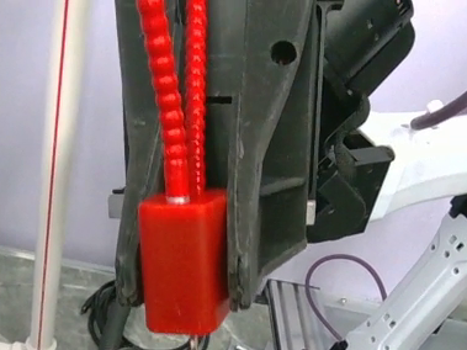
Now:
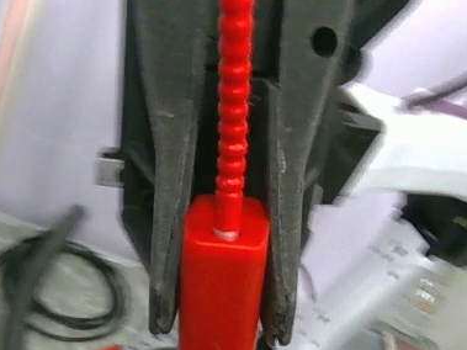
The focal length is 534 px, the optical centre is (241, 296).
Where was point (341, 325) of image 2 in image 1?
[414, 327]
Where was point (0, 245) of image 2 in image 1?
[88, 294]
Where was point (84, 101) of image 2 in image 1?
hidden
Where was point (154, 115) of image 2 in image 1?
moved
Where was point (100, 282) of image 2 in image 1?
hidden
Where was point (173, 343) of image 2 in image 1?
out of view
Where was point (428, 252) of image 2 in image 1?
out of view
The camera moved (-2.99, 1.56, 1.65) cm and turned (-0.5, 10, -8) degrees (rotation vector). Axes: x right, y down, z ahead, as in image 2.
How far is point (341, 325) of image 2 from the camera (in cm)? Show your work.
In image 1: (414, 327)
Lens distortion: small
Without the rotation = (414, 327) rotated by (0.5, -10, 8) degrees = (310, 338)
Shift in x = 310 - 341 = -31 px
Pixels from centre = 310 - 241 = 69 px
Depth = (focal length * move right - pixels from centre * move ahead) / shift = (534 * (-2.99) - 69 * 1.65) / (-31) = (-1596.66 - 113.85) / (-31) = -1710.51 / (-31) = 55.2 cm
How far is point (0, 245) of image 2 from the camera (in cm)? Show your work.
In image 1: (88, 294)
Lens distortion: small
Without the rotation = (88, 294) rotated by (0.5, -10, 8) degrees = (-17, 259)
Shift in x = -17 - 0 = -17 px
Pixels from centre = -17 - 241 = -258 px
Depth = (focal length * move right - pixels from centre * move ahead) / shift = (534 * (-2.99) - (-258) * 1.65) / (-17) = (-1596.66 - (-425.7)) / (-17) = -1170.96 / (-17) = 68.9 cm
